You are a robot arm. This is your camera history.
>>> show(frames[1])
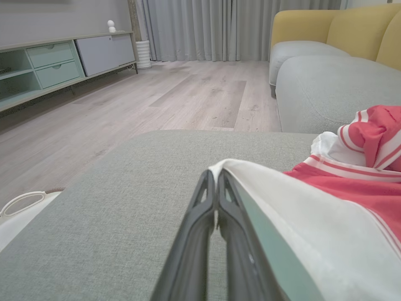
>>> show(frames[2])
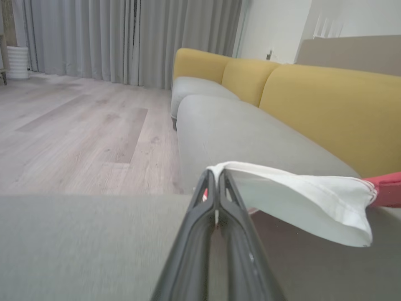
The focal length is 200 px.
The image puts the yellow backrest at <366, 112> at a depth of 0.70 m.
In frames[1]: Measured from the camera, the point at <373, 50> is 1.26 m away.
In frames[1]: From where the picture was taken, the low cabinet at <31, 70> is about 1.51 m away.
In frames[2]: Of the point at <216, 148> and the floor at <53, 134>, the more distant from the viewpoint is the floor at <53, 134>.
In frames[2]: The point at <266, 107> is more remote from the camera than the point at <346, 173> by 0.84 m.
